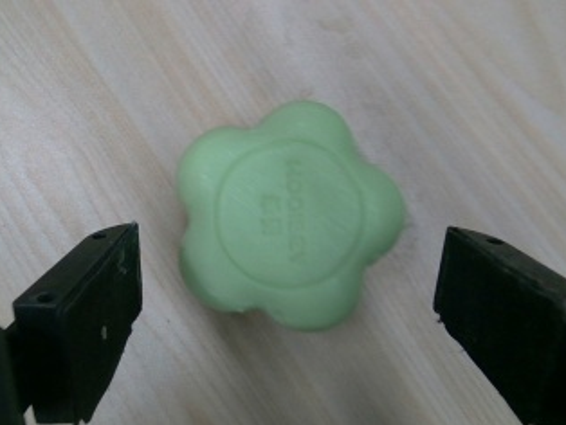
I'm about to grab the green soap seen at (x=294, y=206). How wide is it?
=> 5.7cm
